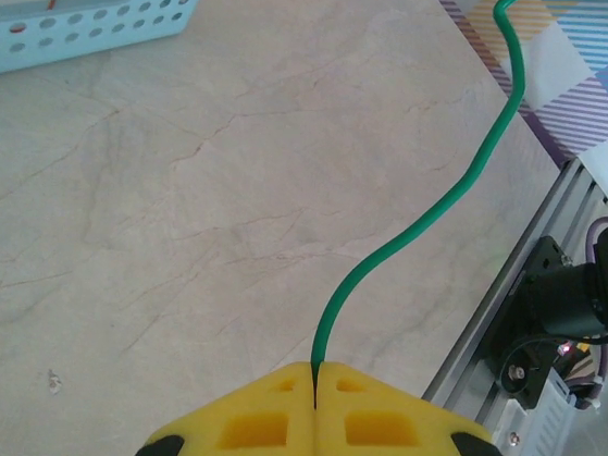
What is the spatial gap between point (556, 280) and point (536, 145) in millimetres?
255

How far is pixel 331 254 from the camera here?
313 millimetres

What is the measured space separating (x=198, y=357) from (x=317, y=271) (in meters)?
0.10

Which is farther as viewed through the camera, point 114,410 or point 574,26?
point 574,26

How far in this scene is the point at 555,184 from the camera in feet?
1.84

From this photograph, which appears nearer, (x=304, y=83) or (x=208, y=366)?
(x=208, y=366)

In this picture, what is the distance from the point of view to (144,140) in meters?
0.27

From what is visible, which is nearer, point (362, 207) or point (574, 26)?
point (362, 207)

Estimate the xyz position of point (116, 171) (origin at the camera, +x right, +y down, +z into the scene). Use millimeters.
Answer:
(-110, -33, 253)

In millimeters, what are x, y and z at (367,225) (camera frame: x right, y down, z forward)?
(51, -2, 342)

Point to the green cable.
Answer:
[426,225]

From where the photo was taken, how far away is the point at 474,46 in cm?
62.7

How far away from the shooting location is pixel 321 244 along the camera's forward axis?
0.31 metres

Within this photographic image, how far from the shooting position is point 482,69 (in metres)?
0.55

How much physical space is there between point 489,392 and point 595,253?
14.5 cm

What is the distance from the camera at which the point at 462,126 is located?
0.47 metres

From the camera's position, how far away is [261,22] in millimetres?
364

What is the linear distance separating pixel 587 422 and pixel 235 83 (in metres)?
0.44
